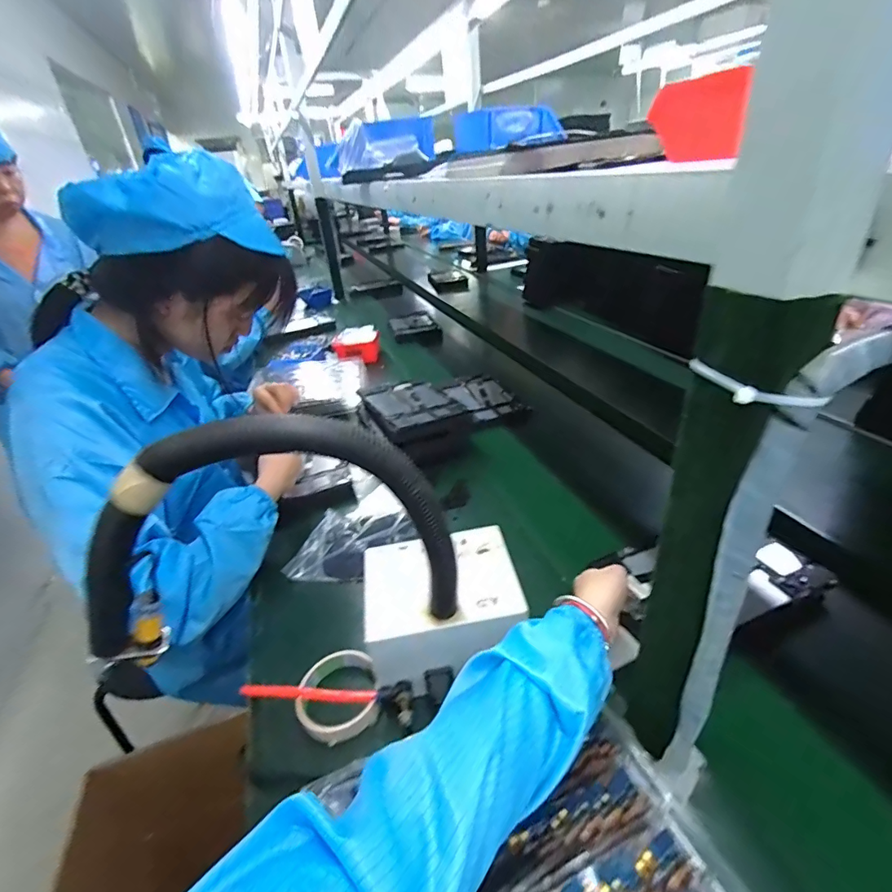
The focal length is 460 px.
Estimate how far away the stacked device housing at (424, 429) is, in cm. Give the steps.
Opposite edges: (376, 388), (454, 454)
True span ≈ 20.4 cm
Span in the image = sqrt((454 - 376)^2 + (454 - 388)^2) = 102 px
Distance from the camera = focal length * true span / span in the image = 460 * 20.4 / 102 = 92.0 cm
